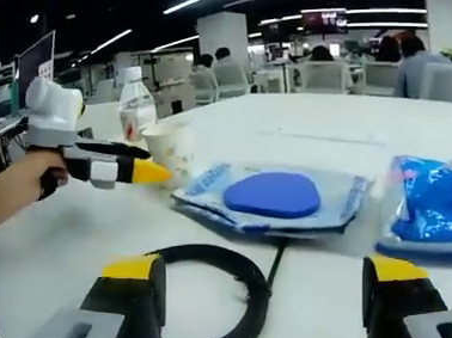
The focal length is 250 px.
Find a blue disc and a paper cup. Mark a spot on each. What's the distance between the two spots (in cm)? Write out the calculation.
Blue disc: at (281, 196), depth ≈ 26.7 cm
Paper cup: at (168, 140), depth ≈ 31.5 cm
Gap across the image ≈ 15.5 cm
Depth gap = 31.5 - 26.7 = 4.8 cm
Total distance = sqrt(gap across the image^2 + depth gap^2) = sqrt(15.5^2 + 4.8^2) = 16.2 cm
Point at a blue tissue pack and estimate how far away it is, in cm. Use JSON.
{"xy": [444, 211], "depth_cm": 16.4}
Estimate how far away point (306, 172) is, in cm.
31.0
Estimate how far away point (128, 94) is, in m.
0.35
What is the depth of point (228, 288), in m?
0.17
